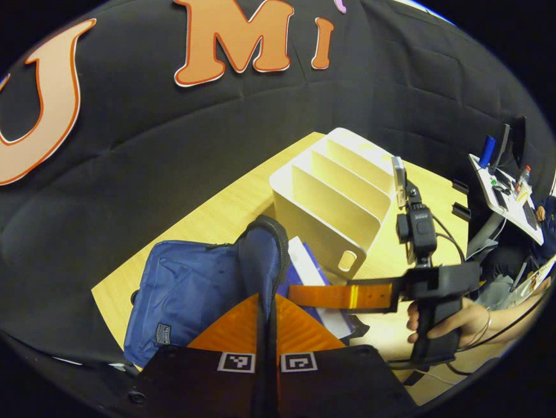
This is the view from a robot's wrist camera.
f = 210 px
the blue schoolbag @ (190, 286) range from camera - 11.6 in
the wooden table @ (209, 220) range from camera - 20.8 in
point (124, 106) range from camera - 9.0 in
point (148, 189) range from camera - 14.9 in
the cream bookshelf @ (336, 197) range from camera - 15.8 in
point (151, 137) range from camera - 12.5 in
